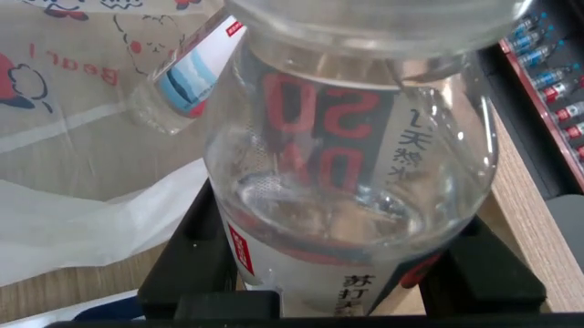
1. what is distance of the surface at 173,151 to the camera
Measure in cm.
28.6 centimetres
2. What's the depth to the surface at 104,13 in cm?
26.5 centimetres
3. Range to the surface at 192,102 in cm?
25.1 centimetres
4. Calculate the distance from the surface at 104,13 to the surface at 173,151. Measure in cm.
13.7 centimetres
